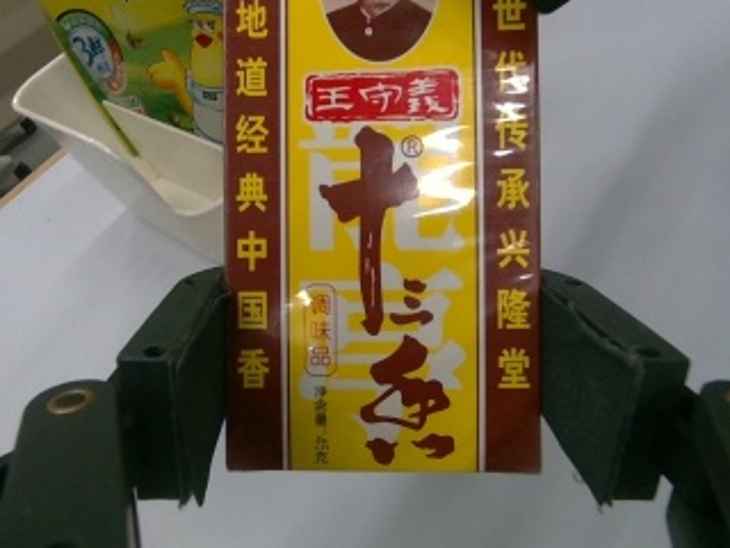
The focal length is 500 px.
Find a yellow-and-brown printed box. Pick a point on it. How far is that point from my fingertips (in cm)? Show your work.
Where the fingertips would meet: pixel (369, 307), depth ≈ 11.4 cm
Yellow-and-brown printed box: pixel (384, 199), depth ≈ 8.2 cm
Forward = object depth − fingertip depth = 8.2 − 11.4 = -3.2 cm
Right of the fingertips ≈ 0.0 cm
Down from the fingertips ≈ -2.0 cm
Total distance = √(forward² + right² + down²) = √((-3.2)² + 0.0² + (-2.0)²) = 3.8 cm
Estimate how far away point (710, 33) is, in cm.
26.1
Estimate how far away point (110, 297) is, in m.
0.282
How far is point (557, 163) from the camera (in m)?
0.241
